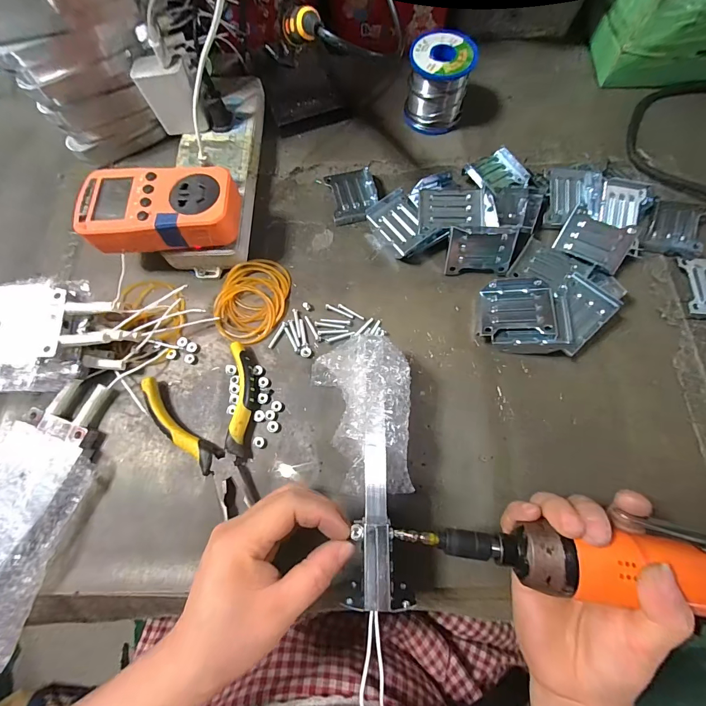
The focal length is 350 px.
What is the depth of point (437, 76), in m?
0.350
